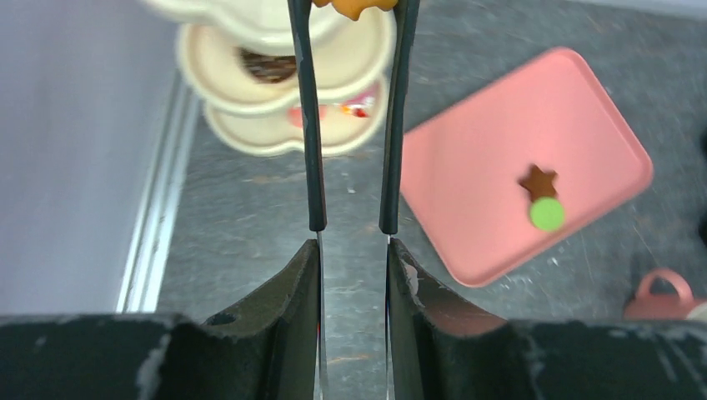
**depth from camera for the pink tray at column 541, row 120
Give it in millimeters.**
488 millimeters

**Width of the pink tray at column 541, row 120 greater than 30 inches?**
nope

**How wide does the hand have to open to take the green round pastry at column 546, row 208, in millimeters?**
44 millimeters

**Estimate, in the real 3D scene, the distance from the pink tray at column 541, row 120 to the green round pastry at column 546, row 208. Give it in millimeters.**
121 millimeters

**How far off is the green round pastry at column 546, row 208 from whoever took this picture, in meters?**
0.47 meters

